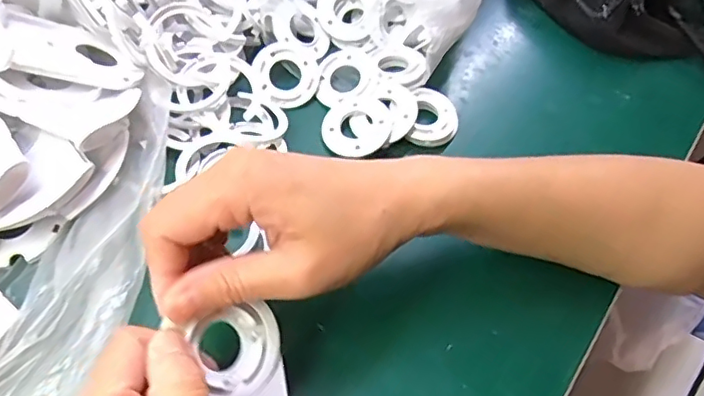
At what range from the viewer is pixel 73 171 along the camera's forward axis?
30.1 cm

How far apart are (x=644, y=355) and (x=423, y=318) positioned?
2.793ft

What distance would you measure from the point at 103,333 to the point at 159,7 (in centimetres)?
20.1

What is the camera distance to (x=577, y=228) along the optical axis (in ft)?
0.982

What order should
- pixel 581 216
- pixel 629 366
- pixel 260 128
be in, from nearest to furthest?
1. pixel 581 216
2. pixel 260 128
3. pixel 629 366

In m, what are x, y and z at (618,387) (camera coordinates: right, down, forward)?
(0.481, 0.342, 1.044)

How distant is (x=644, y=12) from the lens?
451 mm

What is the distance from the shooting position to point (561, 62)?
444 mm

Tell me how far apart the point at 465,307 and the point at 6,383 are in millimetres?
229

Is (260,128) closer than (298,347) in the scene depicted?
No

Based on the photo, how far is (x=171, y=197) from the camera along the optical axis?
236mm

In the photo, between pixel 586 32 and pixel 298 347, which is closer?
pixel 298 347

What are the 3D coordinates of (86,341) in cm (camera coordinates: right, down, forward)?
(-12.4, 6.7, 27.1)

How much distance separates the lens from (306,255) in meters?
0.235

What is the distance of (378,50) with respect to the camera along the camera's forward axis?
420 mm

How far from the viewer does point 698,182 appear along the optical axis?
31.4 cm

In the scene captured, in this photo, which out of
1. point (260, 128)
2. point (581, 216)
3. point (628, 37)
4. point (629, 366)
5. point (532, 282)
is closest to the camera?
point (581, 216)

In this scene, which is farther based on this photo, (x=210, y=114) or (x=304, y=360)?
(x=210, y=114)

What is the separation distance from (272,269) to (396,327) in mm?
106

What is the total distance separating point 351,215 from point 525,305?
0.140m

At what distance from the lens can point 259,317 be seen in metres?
0.260

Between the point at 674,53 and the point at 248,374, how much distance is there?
416 mm

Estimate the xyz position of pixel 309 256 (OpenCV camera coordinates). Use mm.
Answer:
(-17, 24, 235)
